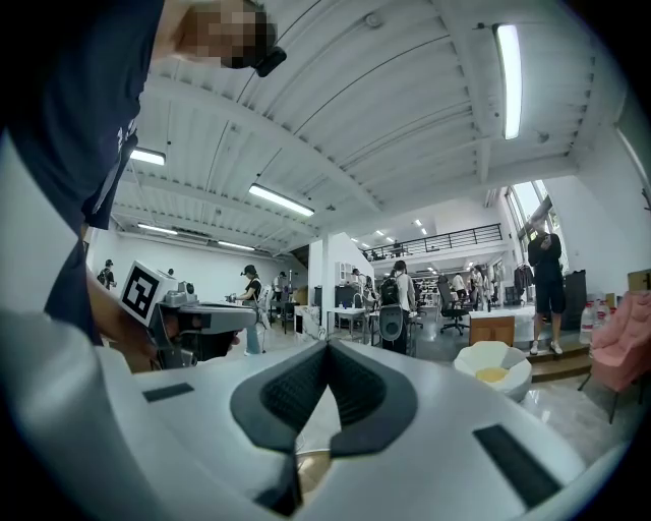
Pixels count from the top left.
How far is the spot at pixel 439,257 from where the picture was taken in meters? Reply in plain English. Looks like 4.96 metres.
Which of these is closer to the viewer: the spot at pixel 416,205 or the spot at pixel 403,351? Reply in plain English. The spot at pixel 403,351, I think.
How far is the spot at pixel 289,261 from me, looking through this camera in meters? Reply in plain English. Somewhere near 5.82 metres.
